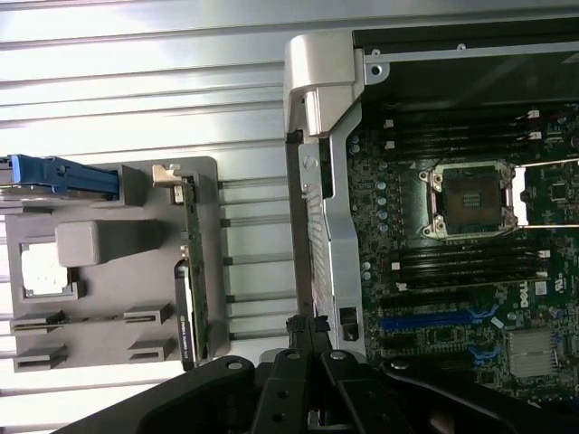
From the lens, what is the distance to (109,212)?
0.358 meters

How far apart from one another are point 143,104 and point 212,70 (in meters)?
0.079

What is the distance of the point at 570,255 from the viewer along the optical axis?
1.174ft

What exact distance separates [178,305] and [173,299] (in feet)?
0.269

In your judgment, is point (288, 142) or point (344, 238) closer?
point (344, 238)

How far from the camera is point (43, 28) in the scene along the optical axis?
0.364m

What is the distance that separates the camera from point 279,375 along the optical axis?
94 mm

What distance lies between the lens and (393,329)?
35.4 centimetres

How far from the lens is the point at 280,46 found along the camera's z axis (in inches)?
14.32

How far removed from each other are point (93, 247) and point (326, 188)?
149mm

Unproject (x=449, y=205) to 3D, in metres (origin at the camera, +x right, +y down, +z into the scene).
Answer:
(0.159, -0.016, 0.351)

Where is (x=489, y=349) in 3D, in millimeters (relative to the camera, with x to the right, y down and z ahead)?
(204, 130, 358)

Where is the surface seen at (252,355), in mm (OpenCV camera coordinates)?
(-37, 141, 373)

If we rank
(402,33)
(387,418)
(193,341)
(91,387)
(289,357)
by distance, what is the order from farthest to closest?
(91,387)
(193,341)
(402,33)
(289,357)
(387,418)

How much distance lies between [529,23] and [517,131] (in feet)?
0.561

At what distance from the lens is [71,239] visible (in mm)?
220

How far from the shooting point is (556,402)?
14.20 inches

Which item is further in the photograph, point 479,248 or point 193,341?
point 479,248

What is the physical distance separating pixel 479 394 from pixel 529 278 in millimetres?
327

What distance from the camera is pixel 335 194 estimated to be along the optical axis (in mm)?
217

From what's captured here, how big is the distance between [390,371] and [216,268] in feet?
0.932

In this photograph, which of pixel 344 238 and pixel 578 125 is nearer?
pixel 344 238

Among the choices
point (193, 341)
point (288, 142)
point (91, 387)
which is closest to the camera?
point (193, 341)
